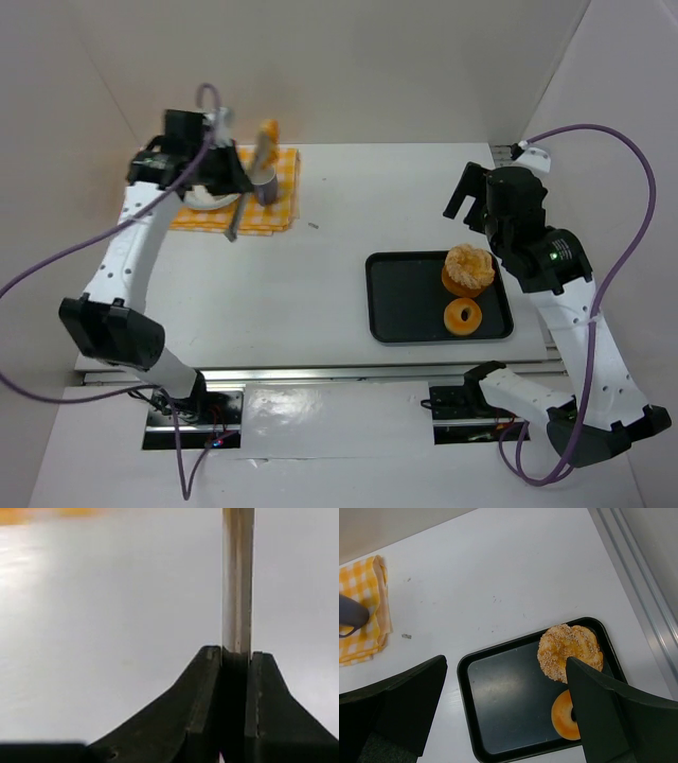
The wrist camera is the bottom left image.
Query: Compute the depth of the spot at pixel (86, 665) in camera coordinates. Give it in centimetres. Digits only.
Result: 41.3
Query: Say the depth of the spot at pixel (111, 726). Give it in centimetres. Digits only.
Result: 42.5
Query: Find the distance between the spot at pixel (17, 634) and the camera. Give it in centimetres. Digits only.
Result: 40.0
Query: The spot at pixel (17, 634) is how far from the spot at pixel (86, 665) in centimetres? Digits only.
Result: 5.5
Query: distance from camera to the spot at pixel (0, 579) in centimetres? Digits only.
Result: 39.1
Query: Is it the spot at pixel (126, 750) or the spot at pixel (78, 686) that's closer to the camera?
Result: spot at pixel (126, 750)
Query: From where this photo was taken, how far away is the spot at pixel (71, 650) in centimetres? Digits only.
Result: 40.9
